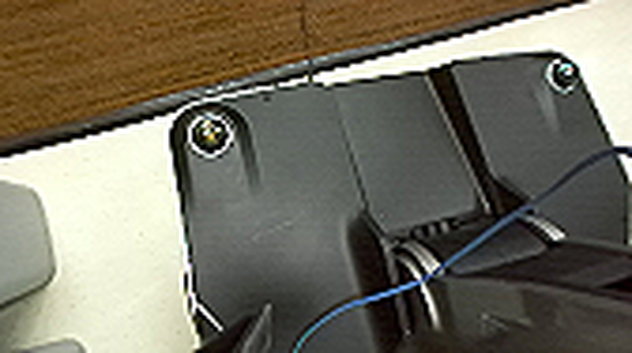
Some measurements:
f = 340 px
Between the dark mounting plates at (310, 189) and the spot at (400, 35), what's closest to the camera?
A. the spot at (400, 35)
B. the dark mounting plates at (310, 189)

B

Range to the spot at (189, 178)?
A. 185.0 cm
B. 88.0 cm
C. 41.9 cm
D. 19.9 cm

C

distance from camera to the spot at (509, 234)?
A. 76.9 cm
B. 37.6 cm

B

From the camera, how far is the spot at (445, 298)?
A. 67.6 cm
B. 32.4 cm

B

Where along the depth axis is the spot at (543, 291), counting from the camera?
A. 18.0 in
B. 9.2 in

B

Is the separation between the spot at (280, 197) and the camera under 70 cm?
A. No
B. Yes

B

